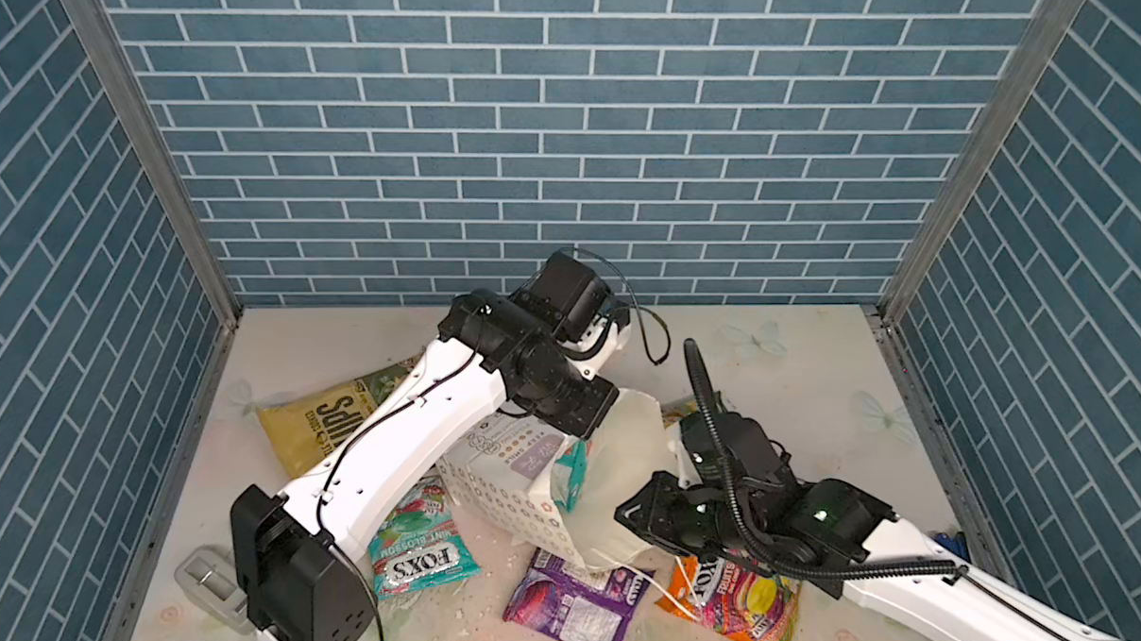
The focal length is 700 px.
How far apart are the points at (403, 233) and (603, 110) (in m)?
0.383
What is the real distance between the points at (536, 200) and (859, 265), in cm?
57.6
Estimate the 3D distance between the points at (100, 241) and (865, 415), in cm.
113.6
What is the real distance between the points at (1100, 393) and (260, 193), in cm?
117.2
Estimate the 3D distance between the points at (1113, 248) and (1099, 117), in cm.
16.1
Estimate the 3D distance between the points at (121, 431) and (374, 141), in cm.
54.0
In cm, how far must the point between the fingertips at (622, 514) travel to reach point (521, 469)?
12.7
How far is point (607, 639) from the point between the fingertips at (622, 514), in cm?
17.8
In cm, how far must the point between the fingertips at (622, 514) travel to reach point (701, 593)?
19.1
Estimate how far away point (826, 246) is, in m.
1.177
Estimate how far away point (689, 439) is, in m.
0.617
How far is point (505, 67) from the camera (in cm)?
93.0
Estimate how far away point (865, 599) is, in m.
0.528
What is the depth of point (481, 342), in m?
0.543
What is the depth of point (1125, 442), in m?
0.779
